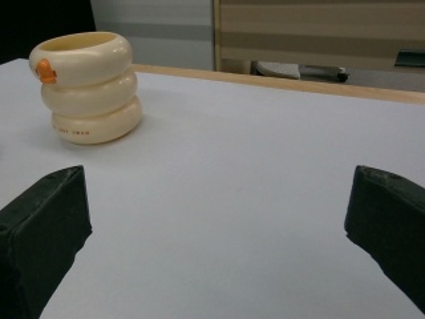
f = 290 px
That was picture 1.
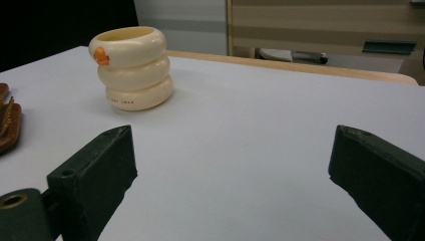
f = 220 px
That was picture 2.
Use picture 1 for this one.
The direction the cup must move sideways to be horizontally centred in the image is right.
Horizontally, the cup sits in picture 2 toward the left.
